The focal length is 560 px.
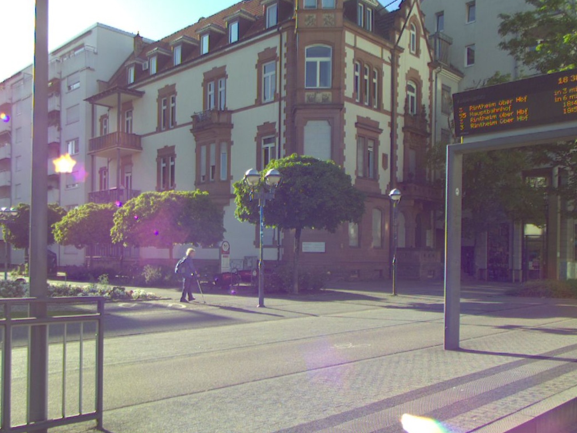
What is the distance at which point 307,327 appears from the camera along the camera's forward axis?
11179 mm

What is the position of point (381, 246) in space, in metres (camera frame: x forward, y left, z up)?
(33.83, -5.24, -1.72)

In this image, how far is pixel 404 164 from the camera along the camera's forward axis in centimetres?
3578

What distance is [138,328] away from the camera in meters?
10.9

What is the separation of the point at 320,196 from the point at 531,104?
490 inches

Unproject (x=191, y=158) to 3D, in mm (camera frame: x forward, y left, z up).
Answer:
(36264, 6306, 3621)

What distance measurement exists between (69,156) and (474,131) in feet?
146

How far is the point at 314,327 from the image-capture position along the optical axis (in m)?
11.1

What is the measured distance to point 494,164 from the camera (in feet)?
112

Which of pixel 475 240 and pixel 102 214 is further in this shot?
pixel 475 240

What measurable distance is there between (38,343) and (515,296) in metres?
17.0

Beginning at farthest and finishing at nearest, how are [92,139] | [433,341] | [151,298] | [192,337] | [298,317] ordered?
[92,139]
[151,298]
[298,317]
[192,337]
[433,341]

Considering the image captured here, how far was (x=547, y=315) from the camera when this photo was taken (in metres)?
13.7

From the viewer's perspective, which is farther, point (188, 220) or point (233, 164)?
point (233, 164)

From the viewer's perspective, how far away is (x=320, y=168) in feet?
69.6

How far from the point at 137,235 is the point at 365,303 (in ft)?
40.8

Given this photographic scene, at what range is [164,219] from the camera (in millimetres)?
25137

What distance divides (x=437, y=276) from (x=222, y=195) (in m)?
13.3

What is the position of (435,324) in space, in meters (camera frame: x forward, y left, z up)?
(11.54, -2.82, -2.05)

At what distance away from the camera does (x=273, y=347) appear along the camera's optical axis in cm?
822

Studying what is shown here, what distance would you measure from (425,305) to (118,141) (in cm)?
2763

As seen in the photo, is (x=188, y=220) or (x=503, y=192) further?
(x=503, y=192)

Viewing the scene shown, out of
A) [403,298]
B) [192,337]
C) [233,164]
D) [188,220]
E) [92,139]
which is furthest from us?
[92,139]
